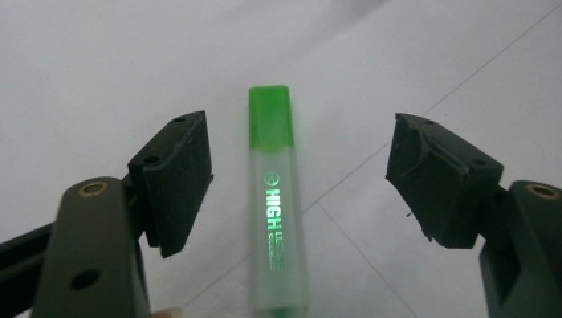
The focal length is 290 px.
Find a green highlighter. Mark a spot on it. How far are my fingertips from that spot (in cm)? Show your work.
Where the fingertips would meet: at (293, 146), depth ≈ 10.8 cm
Green highlighter: at (280, 286), depth ≈ 12.3 cm
Forward = object depth - fingertip depth = 12.3 - 10.8 = 1.5 cm
Right of the fingertips ≈ -0.5 cm
Down from the fingertips ≈ 5.9 cm
Distance = √(forward² + right² + down²) = √(1.5² + (-0.5)² + 5.9²) = 6.1 cm
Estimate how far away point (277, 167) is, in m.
0.144
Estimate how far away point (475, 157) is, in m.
0.076
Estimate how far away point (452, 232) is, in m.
0.080
